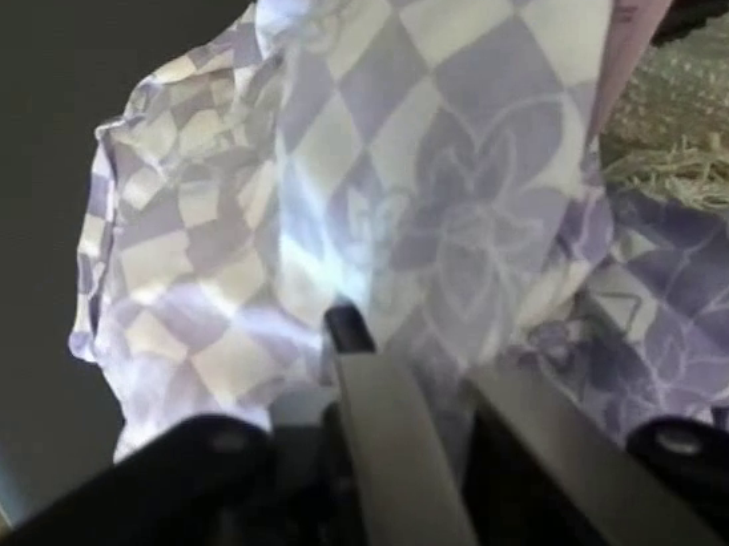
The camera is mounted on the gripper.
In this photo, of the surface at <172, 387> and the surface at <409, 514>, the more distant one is the surface at <172, 387>.
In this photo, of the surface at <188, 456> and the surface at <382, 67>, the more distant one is the surface at <382, 67>.
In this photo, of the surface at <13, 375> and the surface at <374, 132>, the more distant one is the surface at <13, 375>.
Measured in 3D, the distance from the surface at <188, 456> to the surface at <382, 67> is 0.069 m.
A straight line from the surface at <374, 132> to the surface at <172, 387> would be 0.059 m long.
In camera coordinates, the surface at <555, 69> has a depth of 0.146 m.
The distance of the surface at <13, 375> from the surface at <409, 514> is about 0.336 m.
